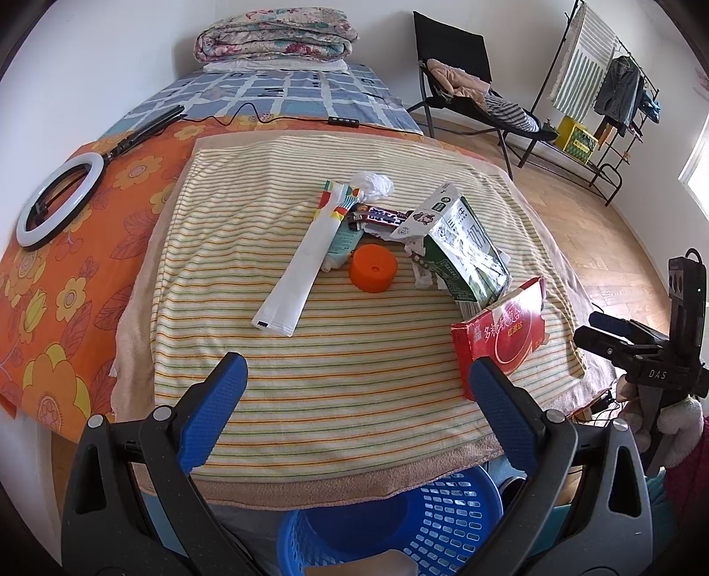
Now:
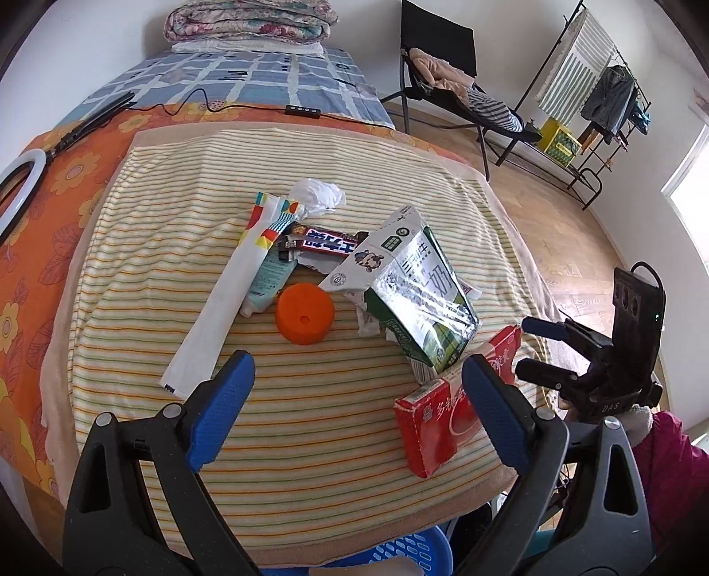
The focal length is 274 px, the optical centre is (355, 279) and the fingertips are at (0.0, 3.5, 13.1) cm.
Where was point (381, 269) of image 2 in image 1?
[434, 223]
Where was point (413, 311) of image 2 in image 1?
[459, 255]
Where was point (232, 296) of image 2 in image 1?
[317, 252]
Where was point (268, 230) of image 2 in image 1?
[338, 207]
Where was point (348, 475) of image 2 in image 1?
[413, 400]
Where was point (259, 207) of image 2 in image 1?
[327, 192]
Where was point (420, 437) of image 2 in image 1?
[473, 354]
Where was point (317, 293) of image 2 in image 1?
[383, 251]
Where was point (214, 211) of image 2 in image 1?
[287, 197]
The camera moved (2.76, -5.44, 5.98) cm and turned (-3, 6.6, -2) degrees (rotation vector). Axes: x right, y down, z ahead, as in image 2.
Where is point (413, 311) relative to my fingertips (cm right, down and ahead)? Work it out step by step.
Same point in image 1: (459, 255)
Lens distortion: small
With the camera's turn undone = (459, 255) rotated by (3, -6.6, 2) degrees = (426, 245)
Disparity in y = 245 - 311 = -66 px
Pixels from centre = 245 - 279 = -34 px
Depth = (focal length * move down - pixels from centre * move ahead) / disparity = (274 * (-5.44) - (-34) * 5.98) / (-66) = (-1490.56 - (-203.32)) / (-66) = -1287.24 / (-66) = 19.5 cm
Right of the camera = (x - centre x) * depth / focal length = (413 - 355) * 19.5 / 274 = 4.1 cm
Down from the camera = (y - centre y) * depth / focal length = (311 - 279) * 19.5 / 274 = 2.3 cm
Offset = (right, down, depth) - fingertips = (4.1, 2.3, 19.5) - (0.0, 3.5, 13.1) = (4.1, -1.2, 6.4) cm
Would the fingertips close on that exact spot? no
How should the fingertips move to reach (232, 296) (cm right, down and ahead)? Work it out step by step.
Same point in image 1: (317, 252)
Lens distortion: small
With the camera's turn undone = (317, 252) rotated by (3, -6.6, 2) degrees = (285, 235)
Disparity in y = 235 - 296 = -61 px
Pixels from centre = 235 - 279 = -44 px
Depth = (focal length * move down - pixels from centre * move ahead) / disparity = (274 * (-5.44) - (-44) * 5.98) / (-61) = (-1490.56 - (-263.12)) / (-61) = -1227.44 / (-61) = 20.1 cm
Right of the camera ~ -9.7 cm
Down from the camera ~ 1.3 cm
Offset = (right, down, depth) - fingertips = (-9.7, 1.3, 20.1) - (0.0, 3.5, 13.1) = (-9.7, -2.2, 7.0) cm
Would the fingertips close on that exact spot? no
